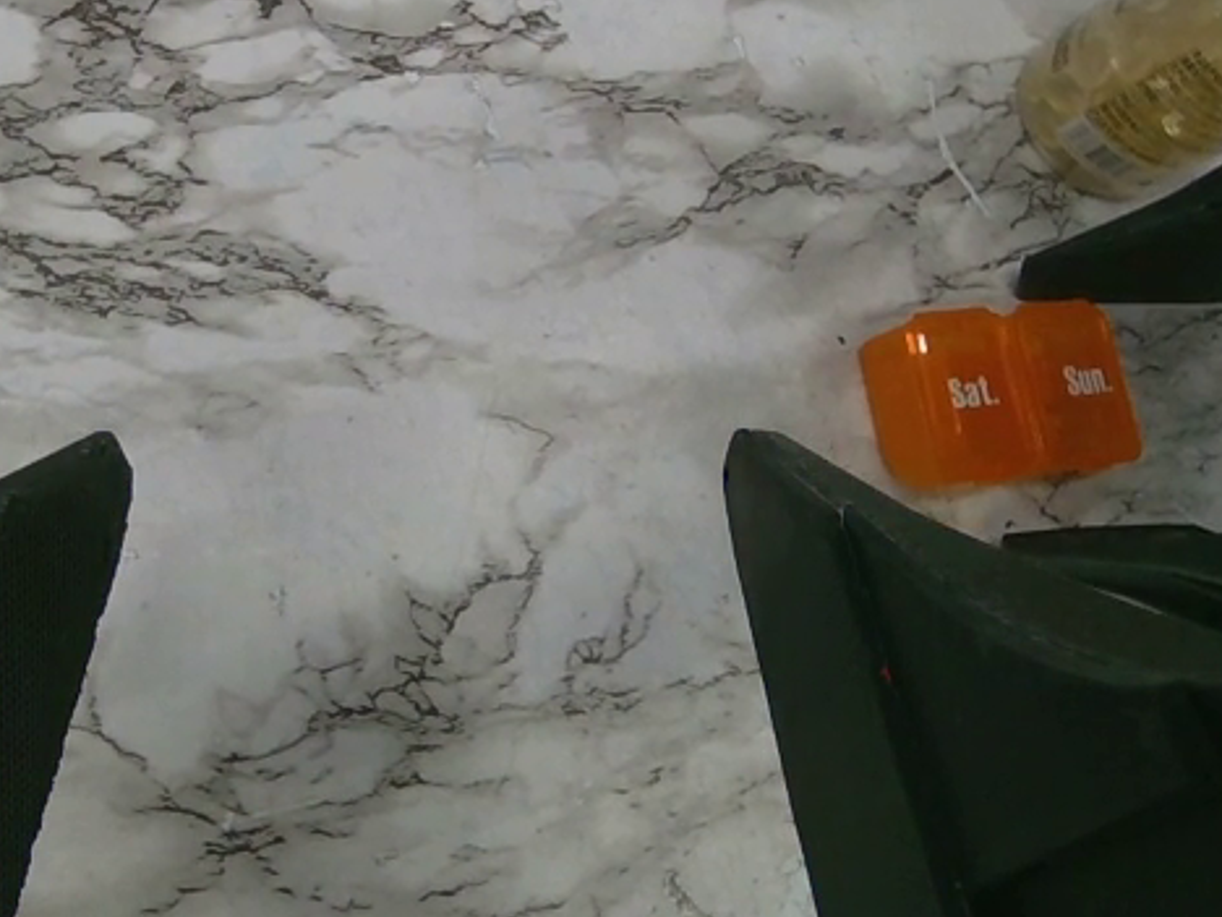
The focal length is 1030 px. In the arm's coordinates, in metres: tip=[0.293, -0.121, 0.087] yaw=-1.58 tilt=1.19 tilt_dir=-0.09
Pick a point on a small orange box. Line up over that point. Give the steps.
Small orange box: pixel (980, 398)
Spot straight below the gripper: (372, 518)
Error right in the picture ≈ 0.134 m
Error up in the picture ≈ 0.025 m
Picture right, in the arm's axes = (cos(yaw), sin(yaw)) = (cos(-1.58), sin(-1.58)) = (-0.009, -1.000)
Picture up, in the arm's axes = (-sin(yaw), cos(yaw)) = (1.000, -0.009)
Move = error right × picture right + error up × picture up = 0.134 × (-0.009, -1.000) + 0.025 × (1.000, -0.009) = (0.024, -0.134) m
Goal = tip + move = (0.293, -0.121) + (0.024, -0.134) = (0.317, -0.255) m
Length of the move = √(0.024² + (-0.134)²) = 0.136 m
Lined up before the move (within 0.02 m)? 0.136 ≥ 0.02, so no
